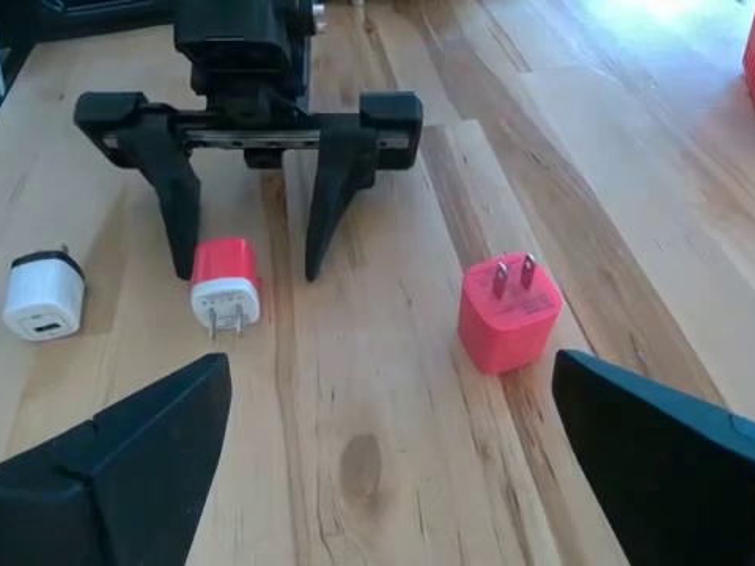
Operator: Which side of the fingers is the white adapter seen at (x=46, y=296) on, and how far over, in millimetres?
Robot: 158 millimetres left
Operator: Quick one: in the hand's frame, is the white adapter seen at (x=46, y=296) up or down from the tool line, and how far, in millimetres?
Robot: 35 millimetres down
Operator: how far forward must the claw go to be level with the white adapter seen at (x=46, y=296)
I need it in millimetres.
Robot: 127 millimetres
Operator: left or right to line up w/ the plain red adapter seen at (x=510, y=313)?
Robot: right
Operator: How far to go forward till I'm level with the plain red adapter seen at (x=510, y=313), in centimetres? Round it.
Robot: 9 centimetres
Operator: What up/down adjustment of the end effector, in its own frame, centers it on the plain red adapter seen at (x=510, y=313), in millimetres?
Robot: 26 millimetres down
